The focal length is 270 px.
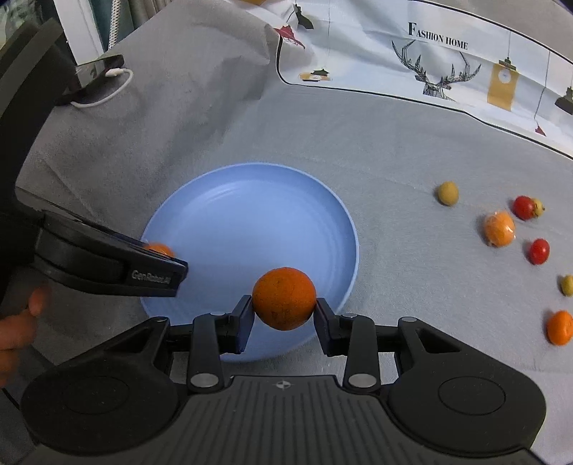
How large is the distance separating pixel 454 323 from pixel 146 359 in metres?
0.238

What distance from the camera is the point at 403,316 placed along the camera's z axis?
0.209 meters

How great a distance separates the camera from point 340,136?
343mm

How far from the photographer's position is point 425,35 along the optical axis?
0.350 meters

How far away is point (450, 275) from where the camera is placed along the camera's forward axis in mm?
224

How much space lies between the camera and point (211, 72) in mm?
283

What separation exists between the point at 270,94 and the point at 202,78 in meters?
0.160

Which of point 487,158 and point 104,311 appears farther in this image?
point 487,158

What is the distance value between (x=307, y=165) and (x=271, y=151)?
0.170ft

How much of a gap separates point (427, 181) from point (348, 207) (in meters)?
0.113

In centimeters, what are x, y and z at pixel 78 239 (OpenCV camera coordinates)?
(-6.6, 0.0, 6.7)

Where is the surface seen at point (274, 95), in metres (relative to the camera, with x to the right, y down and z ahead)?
(-0.018, -0.246, 0.409)

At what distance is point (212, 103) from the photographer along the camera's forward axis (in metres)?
0.302

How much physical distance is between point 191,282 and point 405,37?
1.837 ft

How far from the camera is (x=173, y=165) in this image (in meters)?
0.275

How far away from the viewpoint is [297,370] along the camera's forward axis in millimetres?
192

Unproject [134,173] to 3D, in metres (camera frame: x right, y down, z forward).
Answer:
(-0.153, -0.067, 0.236)

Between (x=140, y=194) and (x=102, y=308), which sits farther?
(x=140, y=194)

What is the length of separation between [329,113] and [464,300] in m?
0.318

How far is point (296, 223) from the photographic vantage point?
0.255 m

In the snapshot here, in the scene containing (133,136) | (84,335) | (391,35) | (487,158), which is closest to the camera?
(84,335)

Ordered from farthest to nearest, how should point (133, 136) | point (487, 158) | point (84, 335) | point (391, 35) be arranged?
point (391, 35)
point (487, 158)
point (133, 136)
point (84, 335)

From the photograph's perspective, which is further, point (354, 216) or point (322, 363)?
point (354, 216)
